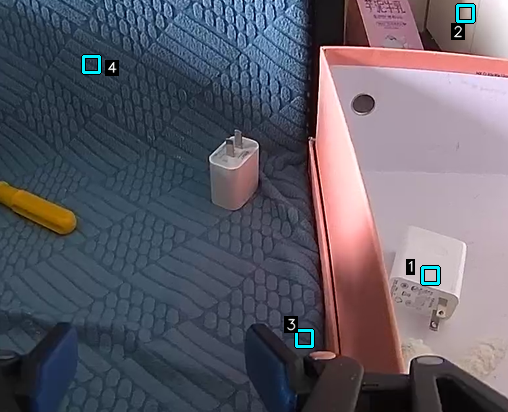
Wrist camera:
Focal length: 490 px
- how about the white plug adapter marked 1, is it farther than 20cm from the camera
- yes
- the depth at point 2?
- roughly 110.4cm
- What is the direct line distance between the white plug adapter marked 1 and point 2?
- roughly 104.6cm
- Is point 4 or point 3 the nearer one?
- point 3
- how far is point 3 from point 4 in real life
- roughly 27.3cm
